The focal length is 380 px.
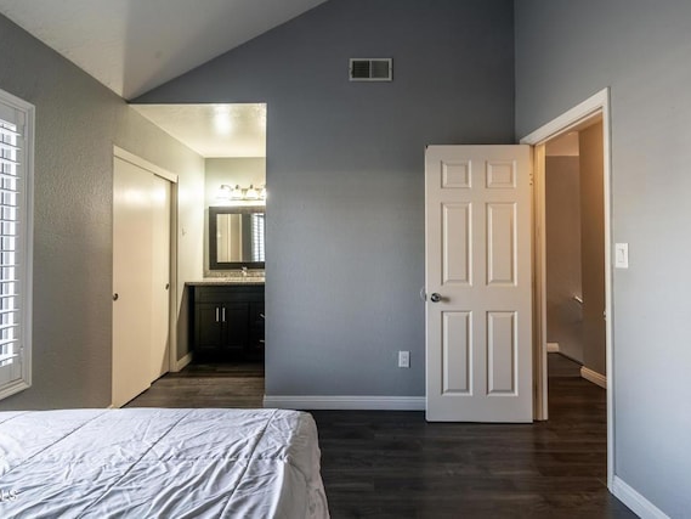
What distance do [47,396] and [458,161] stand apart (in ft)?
10.0

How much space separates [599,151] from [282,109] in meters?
3.02

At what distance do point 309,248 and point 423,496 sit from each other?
1.84m

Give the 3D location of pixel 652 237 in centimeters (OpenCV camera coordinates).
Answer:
(138, -10, 165)

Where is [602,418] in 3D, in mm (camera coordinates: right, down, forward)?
(1942, 1199, 2778)

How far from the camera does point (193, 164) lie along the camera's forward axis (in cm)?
435

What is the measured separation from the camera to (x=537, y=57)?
8.60 feet

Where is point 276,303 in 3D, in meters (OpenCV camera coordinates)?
(-0.55, 0.35, 3.02)

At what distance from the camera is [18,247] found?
6.68 feet

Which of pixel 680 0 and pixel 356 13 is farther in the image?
pixel 356 13

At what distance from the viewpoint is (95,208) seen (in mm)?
2686

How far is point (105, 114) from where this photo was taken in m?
2.78

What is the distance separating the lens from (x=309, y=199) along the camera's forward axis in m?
3.01

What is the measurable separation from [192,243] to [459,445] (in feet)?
11.3

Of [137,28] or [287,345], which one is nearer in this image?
[137,28]

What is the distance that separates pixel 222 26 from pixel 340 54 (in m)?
0.89

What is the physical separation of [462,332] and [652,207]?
1445 millimetres

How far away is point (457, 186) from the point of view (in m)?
2.76

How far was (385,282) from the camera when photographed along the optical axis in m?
2.99

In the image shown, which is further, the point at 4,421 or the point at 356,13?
the point at 356,13

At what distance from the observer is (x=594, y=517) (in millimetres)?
1748

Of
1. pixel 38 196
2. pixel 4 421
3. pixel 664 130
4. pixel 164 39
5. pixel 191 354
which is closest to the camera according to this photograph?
pixel 4 421

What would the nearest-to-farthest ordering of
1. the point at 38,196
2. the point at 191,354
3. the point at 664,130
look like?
1. the point at 664,130
2. the point at 38,196
3. the point at 191,354
